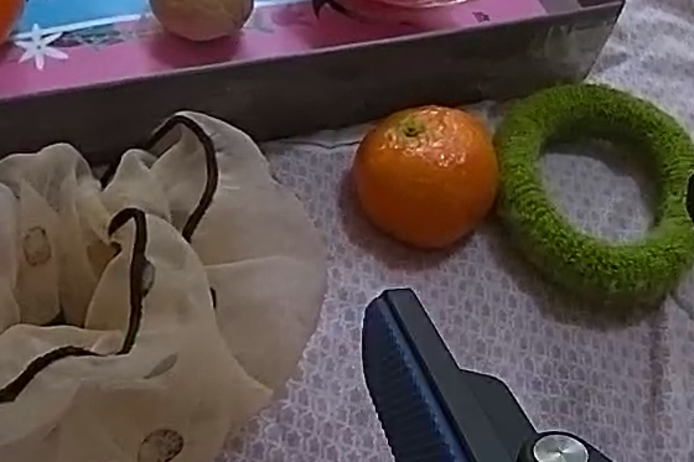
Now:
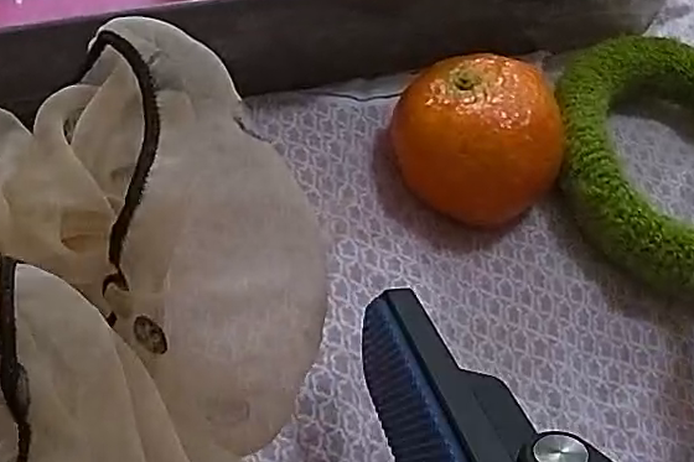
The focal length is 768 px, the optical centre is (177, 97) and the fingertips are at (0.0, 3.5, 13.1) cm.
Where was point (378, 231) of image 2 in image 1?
[342, 253]
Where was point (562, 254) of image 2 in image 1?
[499, 270]
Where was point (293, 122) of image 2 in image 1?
[273, 166]
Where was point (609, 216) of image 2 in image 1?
[536, 236]
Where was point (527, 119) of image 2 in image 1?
[462, 159]
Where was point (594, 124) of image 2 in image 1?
[525, 162]
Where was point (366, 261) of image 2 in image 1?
[332, 278]
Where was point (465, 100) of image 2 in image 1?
[411, 145]
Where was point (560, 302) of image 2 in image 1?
[498, 310]
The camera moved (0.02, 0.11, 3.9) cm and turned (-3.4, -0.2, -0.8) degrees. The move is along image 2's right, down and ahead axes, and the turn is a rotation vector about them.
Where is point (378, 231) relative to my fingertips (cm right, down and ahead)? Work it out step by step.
Match in image 1: (342, 253)
Lens distortion: small
Without the rotation = (342, 253) rotated by (3.4, 0.2, 0.8) degrees = (341, 208)
Parallax in x = 341 - 378 = -37 px
Pixels from centre = 341 - 177 = 164 px
Depth = (focal length × move right - pixels from centre × move ahead) / parallax = (768 × 0.02 - 164 × 3.9) / (-37) = (15.36 - 639.6) / (-37) = -624.24 / (-37) = 16.9 cm
Right of the camera ≈ 4.6 cm
Down from the camera ≈ 3.0 cm
Offset = (right, down, depth) - fingertips = (4.6, 3.0, 16.9) - (0.0, 3.5, 13.1) = (4.6, -0.5, 3.8) cm
Would closing now pinch that exact spot? no
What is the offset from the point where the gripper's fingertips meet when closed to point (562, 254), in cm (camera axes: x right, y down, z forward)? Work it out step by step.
Match in image 1: (499, 270)
Lens distortion: too large to triangulate
Estimated depth ≈ 16.3 cm
Right of the camera ≈ 9.1 cm
Down from the camera ≈ 3.7 cm
Offset = (right, down, depth) - fingertips = (9.1, 3.7, 16.3) - (0.0, 3.5, 13.1) = (9.1, 0.2, 3.2) cm
Would closing now pinch that exact spot? no
